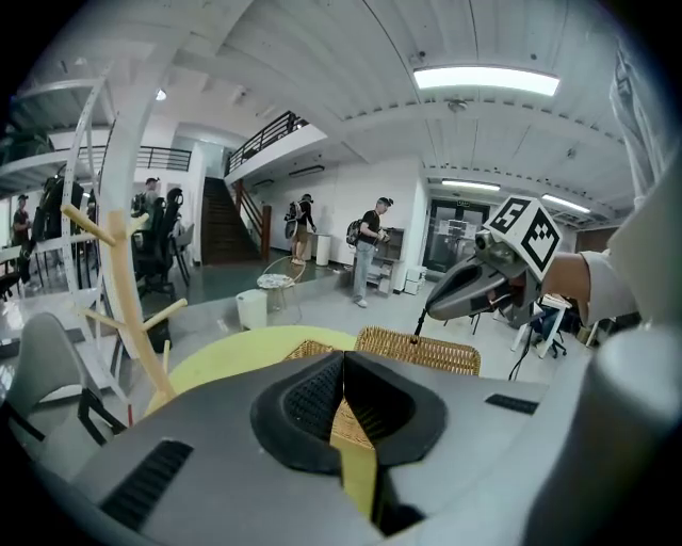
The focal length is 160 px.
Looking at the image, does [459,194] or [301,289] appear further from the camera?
[459,194]

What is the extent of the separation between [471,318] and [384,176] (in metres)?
3.199

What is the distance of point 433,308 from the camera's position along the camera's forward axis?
0.198 meters

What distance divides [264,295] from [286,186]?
14.282ft

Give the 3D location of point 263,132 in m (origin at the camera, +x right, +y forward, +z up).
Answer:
(-2.179, 3.414, 3.879)

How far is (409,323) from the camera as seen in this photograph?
211.9 centimetres

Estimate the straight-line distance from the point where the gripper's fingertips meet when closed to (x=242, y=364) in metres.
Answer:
0.389

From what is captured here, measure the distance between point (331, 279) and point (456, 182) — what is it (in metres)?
3.285

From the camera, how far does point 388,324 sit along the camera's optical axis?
206.4 centimetres

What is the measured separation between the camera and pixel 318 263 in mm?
3778

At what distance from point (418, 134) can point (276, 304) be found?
3.439 metres

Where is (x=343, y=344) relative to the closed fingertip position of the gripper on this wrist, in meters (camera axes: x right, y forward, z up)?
(-0.001, 0.380, -0.186)

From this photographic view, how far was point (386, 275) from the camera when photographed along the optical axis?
2956mm

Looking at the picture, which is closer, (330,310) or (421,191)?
(330,310)

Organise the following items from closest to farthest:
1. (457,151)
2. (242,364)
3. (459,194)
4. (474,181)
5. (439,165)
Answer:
(242,364)
(457,151)
(474,181)
(439,165)
(459,194)

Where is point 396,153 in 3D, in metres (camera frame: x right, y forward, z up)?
(1.139, 2.770, 2.421)

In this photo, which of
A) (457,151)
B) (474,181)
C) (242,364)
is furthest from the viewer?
(474,181)

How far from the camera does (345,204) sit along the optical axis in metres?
3.597

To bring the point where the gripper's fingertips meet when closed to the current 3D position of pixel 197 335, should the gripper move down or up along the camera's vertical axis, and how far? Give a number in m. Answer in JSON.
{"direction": "down", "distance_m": 0.600}

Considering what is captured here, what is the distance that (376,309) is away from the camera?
2497 mm

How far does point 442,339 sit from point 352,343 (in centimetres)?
184.4

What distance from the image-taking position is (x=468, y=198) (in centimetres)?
355.8

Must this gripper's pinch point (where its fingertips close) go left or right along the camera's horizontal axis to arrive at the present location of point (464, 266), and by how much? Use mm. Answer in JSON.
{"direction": "right", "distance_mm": 178}

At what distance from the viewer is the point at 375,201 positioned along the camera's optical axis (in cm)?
319.9

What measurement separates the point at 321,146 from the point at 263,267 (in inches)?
99.05

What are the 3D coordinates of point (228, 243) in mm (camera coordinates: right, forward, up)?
(-2629, 3272, 632)

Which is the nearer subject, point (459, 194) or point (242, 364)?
point (242, 364)
